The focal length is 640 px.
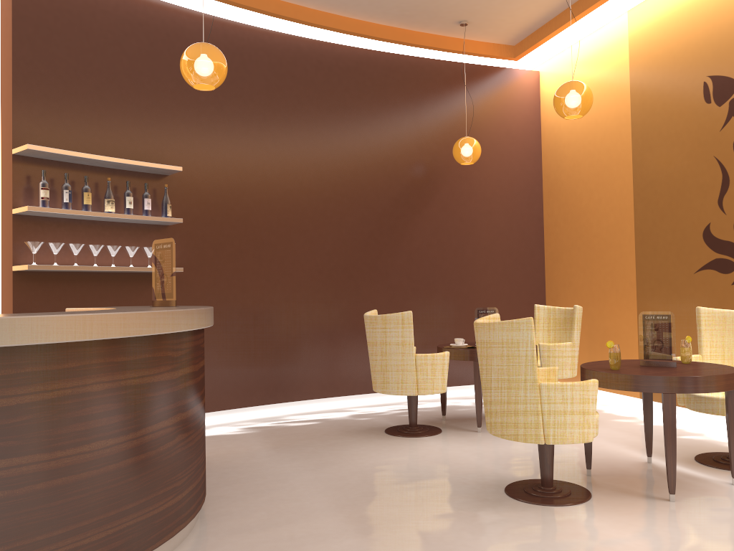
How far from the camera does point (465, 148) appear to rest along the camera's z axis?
6.53 metres

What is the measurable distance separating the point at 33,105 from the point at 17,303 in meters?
1.50

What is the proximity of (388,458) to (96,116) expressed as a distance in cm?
358

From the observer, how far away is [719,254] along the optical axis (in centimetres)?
524

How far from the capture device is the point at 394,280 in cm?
691

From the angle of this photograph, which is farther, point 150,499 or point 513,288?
point 513,288

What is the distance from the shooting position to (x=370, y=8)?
20.8 feet

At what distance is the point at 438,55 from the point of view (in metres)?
7.31

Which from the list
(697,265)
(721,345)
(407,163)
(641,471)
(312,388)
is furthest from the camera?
(407,163)

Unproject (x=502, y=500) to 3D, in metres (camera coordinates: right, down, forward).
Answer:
(0.75, 1.24, 3.51)

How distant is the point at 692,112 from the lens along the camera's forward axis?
5.48 metres

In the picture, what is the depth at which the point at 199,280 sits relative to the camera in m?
5.80

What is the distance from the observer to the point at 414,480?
392 cm

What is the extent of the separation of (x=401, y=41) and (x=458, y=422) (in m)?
4.02

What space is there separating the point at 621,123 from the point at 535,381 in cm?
400

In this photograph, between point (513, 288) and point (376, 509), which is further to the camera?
point (513, 288)

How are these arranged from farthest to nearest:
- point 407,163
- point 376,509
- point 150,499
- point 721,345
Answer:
1. point 407,163
2. point 721,345
3. point 376,509
4. point 150,499

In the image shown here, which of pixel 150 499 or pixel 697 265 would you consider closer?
pixel 150 499

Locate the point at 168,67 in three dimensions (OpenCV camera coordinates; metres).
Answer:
(-1.78, -1.85, 5.68)

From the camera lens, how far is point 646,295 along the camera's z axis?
601 centimetres

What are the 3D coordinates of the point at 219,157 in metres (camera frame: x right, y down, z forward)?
(-1.38, -1.11, 5.97)

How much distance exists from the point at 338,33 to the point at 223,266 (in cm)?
274

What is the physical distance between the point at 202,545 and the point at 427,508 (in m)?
1.18
